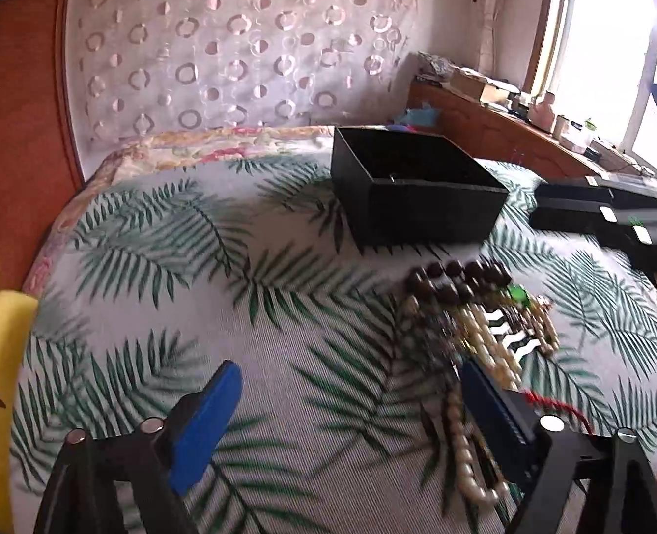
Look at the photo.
Comparing how far point 289,137 and point 495,67 are from the camera, the farther is point 495,67.
Comparing how far point 358,67 and point 570,418 are from the camera, the farther is point 358,67.
Comparing how far point 480,354 and point 346,287 are from the camera, the farther is point 346,287.
The actual distance between point 358,67 and point 570,418 is close to 2239 millimeters.
Judging by eye, point 587,283 is 228 millimeters from the camera.
Measured in 3D, the distance from point 289,137 to point 495,67 is 1660 millimeters.
